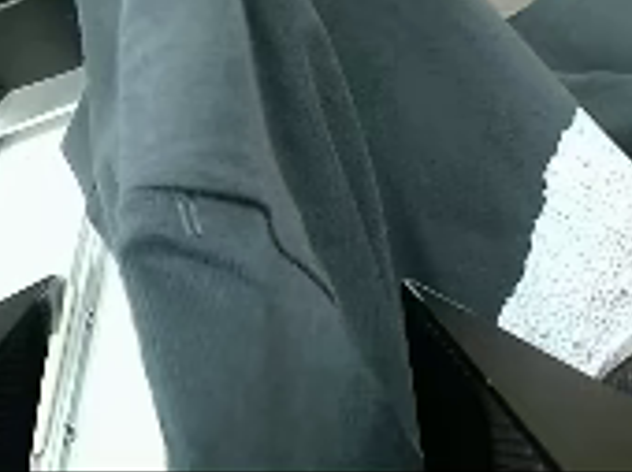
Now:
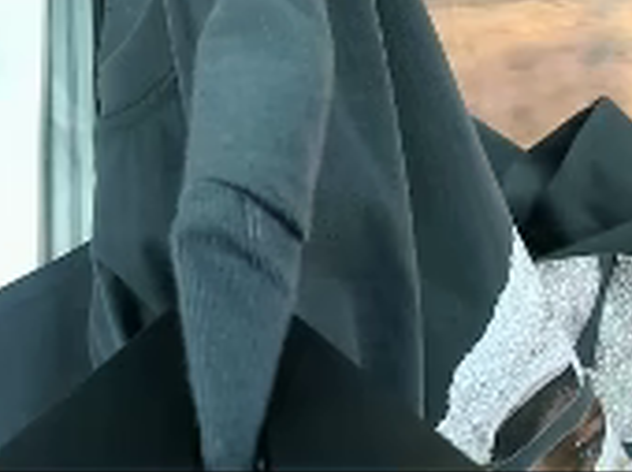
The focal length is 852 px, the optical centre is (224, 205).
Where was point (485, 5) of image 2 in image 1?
out of view
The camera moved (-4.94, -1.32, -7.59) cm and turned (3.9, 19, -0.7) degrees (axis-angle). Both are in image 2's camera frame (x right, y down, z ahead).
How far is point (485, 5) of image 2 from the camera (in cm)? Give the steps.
In image 1: out of view, so can't triangulate
Depth by eye ≈ 61.6 cm
